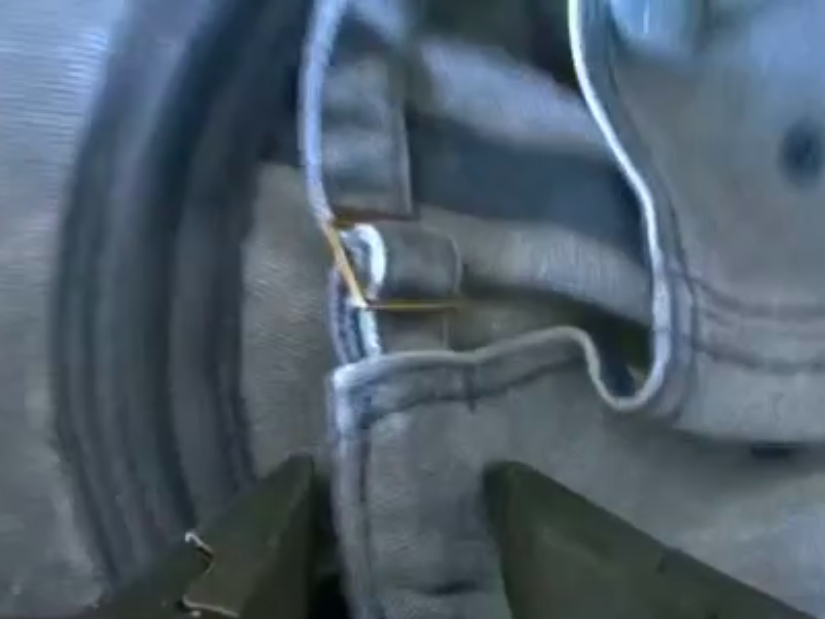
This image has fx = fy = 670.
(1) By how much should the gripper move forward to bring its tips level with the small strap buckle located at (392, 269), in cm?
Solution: Around 0.5 cm
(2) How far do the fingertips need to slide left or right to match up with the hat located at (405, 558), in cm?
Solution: Left: 0.3 cm
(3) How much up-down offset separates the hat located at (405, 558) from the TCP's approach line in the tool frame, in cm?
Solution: Down: 0.4 cm
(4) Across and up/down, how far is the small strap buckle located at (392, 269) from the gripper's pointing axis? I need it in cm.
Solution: Left: 0.5 cm / up: 3.6 cm
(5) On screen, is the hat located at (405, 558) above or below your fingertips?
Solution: Below
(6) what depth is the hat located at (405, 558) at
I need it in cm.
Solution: Around 10.0 cm
